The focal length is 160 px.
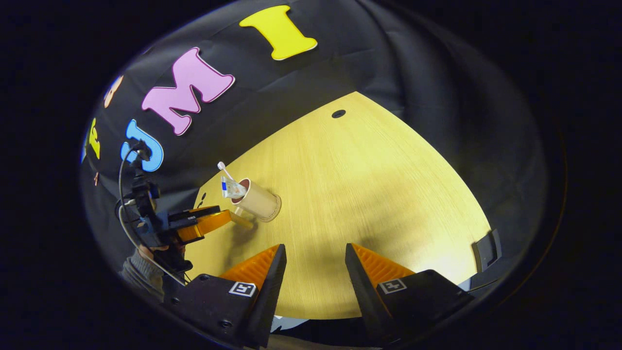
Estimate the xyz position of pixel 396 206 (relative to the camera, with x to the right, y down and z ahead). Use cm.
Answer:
(15.1, 5.4, 24.6)

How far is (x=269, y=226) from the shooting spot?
14.63 inches

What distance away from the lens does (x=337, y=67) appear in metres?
0.43

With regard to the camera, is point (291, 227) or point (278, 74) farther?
point (278, 74)

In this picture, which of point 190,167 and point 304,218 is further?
point 190,167

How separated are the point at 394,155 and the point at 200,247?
2.556 feet

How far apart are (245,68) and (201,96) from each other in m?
0.20

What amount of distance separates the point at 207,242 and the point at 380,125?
0.76 m

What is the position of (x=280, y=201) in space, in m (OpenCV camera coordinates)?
(-0.080, 0.062, 0.399)

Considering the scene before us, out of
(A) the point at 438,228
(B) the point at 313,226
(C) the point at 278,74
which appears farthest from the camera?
(C) the point at 278,74

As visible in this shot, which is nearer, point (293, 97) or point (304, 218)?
point (304, 218)

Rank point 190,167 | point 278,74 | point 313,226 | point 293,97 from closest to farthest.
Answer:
point 313,226 < point 278,74 < point 293,97 < point 190,167

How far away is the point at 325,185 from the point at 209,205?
1.935 ft

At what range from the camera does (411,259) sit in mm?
181

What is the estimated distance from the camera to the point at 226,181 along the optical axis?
289mm

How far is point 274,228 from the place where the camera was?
360 millimetres

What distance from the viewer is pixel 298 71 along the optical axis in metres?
0.43

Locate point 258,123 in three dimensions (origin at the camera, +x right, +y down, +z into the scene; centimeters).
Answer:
(-21.5, -26.4, 58.7)

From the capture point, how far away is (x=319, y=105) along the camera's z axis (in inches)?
22.80

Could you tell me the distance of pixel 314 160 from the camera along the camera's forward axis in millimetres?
423

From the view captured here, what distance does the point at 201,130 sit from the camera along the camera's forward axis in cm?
51.1

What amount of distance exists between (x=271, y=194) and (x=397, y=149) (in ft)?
1.08

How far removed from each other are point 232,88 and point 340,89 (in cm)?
41.6
